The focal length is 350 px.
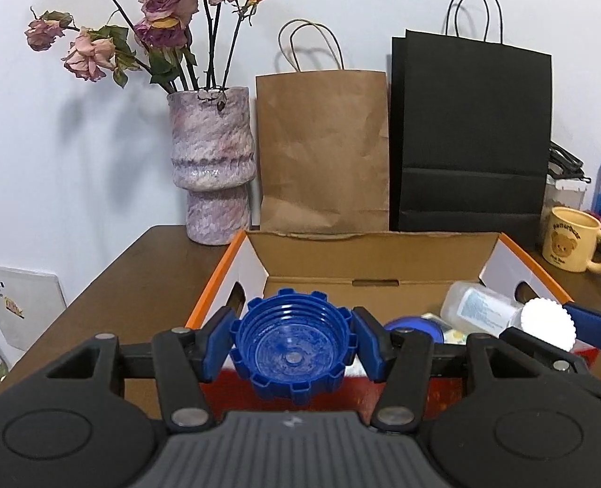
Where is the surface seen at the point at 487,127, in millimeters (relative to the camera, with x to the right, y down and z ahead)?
(277, -169, 446)

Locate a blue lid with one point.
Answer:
[414,324]

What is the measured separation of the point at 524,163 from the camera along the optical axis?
45.6 cm

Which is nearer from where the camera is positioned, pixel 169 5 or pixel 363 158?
pixel 169 5

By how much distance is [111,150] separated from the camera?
0.611 m

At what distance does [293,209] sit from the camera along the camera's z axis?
56.4 cm

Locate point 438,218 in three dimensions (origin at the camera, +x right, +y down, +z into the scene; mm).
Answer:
(209, -37, 503)

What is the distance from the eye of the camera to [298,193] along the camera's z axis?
0.557 metres

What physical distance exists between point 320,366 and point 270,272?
31.0 cm

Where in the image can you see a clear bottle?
[480,307]

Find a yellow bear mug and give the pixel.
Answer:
(573, 239)

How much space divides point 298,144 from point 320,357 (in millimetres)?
442

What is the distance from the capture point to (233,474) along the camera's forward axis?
4.6cm

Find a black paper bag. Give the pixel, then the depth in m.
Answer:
(470, 136), 0.454 m

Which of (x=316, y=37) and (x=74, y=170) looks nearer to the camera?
(x=316, y=37)

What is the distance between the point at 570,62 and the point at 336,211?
1.890ft

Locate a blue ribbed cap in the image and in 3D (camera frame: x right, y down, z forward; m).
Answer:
[292, 352], at (-0.003, 0.045, 0.141)

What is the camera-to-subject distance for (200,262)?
0.499 meters

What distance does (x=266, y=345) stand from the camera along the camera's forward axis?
5.60 inches

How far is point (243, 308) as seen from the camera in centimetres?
34.4

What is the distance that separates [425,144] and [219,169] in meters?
0.299

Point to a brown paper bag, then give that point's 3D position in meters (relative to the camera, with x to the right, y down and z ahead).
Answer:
(324, 150), at (0.038, -0.143, 0.523)

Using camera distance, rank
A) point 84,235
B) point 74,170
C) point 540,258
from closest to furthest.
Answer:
point 540,258, point 74,170, point 84,235
